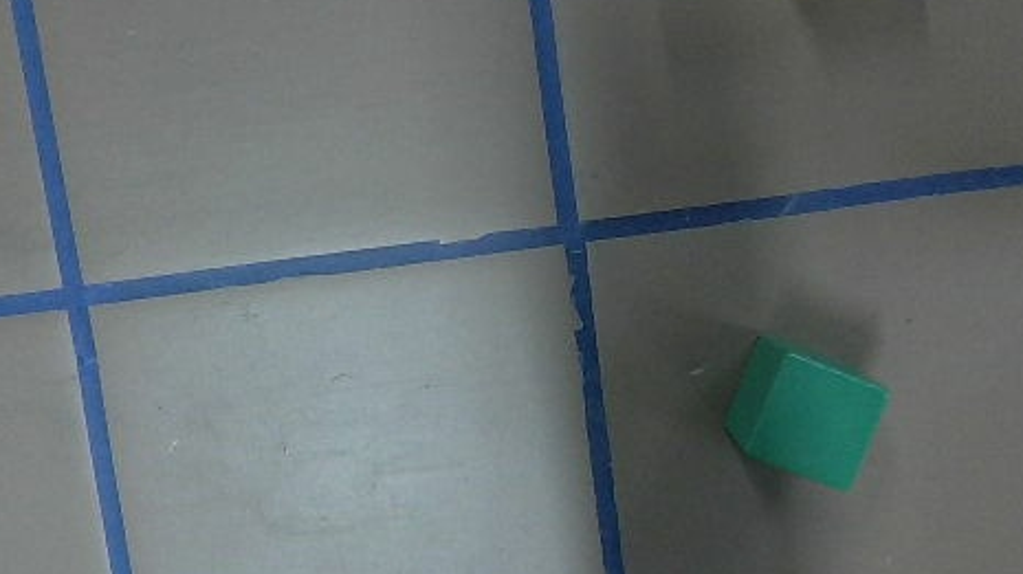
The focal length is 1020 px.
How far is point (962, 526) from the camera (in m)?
0.497
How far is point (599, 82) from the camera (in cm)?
47.7
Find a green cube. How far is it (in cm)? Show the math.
Position in the image: (804, 414)
Edges: (739, 388), (870, 440)
Apparent size = sqrt((870 - 739)^2 + (440 - 388)^2) = 141 px
True size: about 6.1 cm
Distance = focal length * true size / apparent size = 1020 * 6.1 / 141 = 44.1 cm
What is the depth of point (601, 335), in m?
0.489
